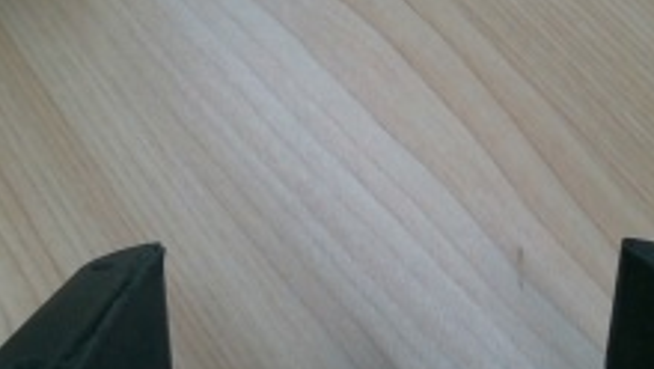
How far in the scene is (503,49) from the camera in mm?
175

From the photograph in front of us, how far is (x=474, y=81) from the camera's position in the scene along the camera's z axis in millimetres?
168

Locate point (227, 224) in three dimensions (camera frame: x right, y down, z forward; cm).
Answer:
(-2.1, 0.9, 13.8)

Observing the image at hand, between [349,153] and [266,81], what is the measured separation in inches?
1.03

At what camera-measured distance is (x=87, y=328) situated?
0.234ft

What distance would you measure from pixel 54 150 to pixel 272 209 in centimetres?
4.7

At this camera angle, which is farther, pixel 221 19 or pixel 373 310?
pixel 221 19

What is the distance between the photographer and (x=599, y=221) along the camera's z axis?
15.7 cm

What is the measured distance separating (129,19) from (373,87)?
6.0 centimetres

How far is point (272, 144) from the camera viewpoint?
148 millimetres

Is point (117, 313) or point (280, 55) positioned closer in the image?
point (117, 313)

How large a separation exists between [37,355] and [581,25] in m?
0.169

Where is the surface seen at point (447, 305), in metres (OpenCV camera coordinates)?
(0.026, 0.026, 0.139)

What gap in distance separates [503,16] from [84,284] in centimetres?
13.9

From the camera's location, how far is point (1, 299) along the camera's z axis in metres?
0.123

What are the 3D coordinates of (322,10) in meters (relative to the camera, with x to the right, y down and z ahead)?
(-0.001, -0.044, 0.169)

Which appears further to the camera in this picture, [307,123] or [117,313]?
[307,123]

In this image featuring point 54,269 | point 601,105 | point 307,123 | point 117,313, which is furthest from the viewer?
point 601,105

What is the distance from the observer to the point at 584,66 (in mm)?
178

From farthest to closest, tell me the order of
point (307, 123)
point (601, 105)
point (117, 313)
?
point (601, 105)
point (307, 123)
point (117, 313)

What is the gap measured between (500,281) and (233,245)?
6.0cm

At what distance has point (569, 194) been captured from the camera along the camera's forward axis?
15.8 centimetres

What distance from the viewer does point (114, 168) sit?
5.46 inches
